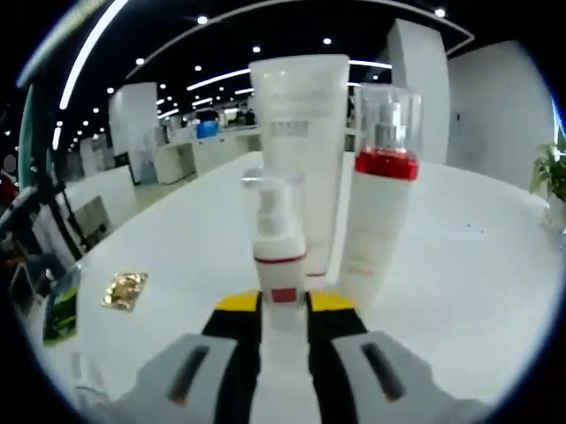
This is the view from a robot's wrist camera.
[request] Of the spot at <338, 103> and the spot at <200, 143>, which sits deeper in the scene?
[reply] the spot at <200, 143>
[request] From the viewpoint of this shot, is the spot at <358, 215> under 200 millimeters away?
[reply] yes
[request] Tell me how far into the scene the spot at <418, 326> sits, measured from the camera. Give it in millimeters.
[reply] 106 millimeters
[request] How far is it from the spot at <358, 215> over to the spot at <200, 143>? Give it in millimeters.
[reply] 2852 millimeters
[request] i need the depth for the spot at <399, 320>
Give it in millimeters.
[reply] 118 millimeters
[request] Checking: how far is the spot at <398, 170> from my camera right now? Give it in millimeters.
[reply] 80 millimeters
[request] Let me check the distance from the spot at <290, 165> to the spot at <418, 326>. Give it in millimeters.
[reply] 173 millimeters
[request] Depth reading at the spot at <290, 165>? Give it in millimeters.
[reply] 102 millimeters
